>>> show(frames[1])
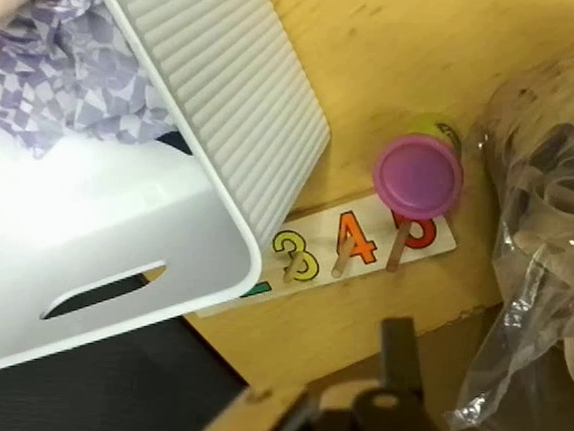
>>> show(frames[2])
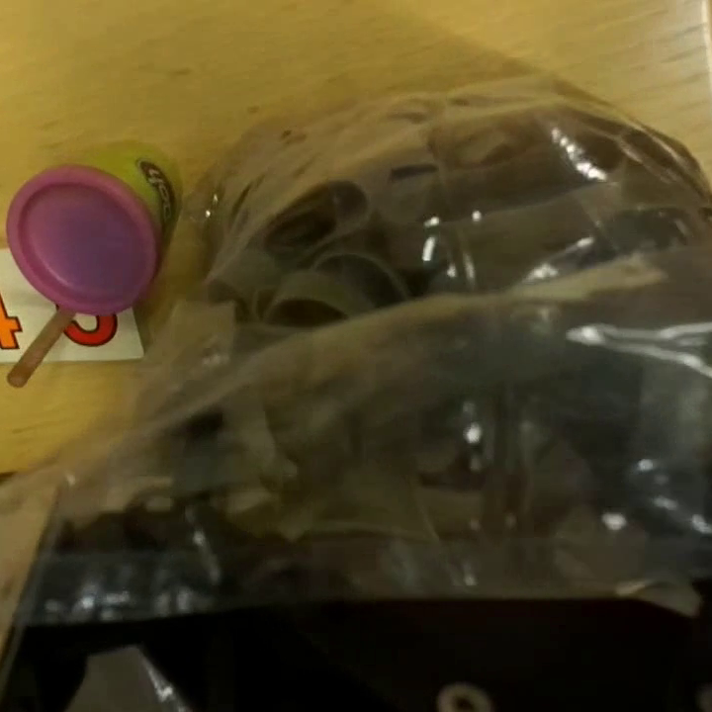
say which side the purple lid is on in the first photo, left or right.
right
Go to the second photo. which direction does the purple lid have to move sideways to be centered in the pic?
right
